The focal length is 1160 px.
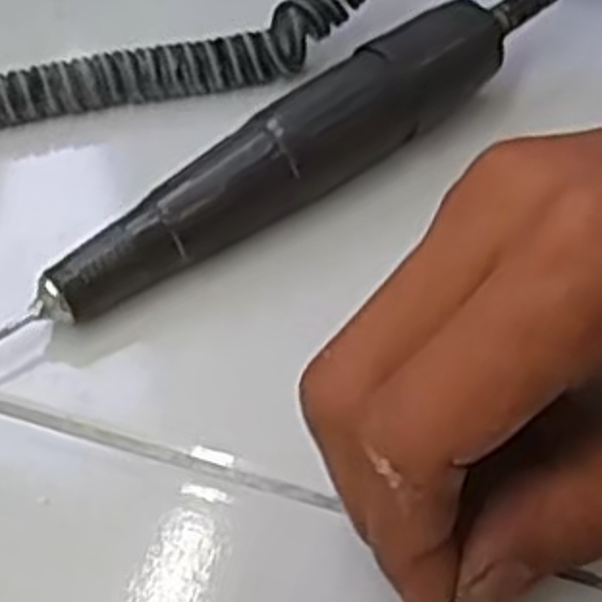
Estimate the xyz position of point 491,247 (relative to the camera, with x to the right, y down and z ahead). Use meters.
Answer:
(0.036, -0.010, 0.225)

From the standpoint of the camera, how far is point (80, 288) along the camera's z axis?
0.30 m

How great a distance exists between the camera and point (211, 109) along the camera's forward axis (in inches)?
14.14

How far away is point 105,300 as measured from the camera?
0.30 m

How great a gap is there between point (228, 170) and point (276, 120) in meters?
0.02

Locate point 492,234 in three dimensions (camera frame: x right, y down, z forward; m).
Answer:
(0.036, -0.012, 0.226)

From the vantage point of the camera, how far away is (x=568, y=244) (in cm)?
20.9

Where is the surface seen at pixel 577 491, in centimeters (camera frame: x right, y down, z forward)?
(5.5, 3.8, 23.4)

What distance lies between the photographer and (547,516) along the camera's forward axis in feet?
0.77

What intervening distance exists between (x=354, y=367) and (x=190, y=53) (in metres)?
0.15

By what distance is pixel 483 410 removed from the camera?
0.21 meters

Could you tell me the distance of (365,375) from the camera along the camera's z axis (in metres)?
0.23

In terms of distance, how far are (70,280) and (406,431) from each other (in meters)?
0.12

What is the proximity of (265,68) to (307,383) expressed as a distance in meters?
0.14

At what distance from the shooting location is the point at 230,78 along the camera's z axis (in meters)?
0.35

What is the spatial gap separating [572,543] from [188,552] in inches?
3.47

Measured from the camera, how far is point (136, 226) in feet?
0.98
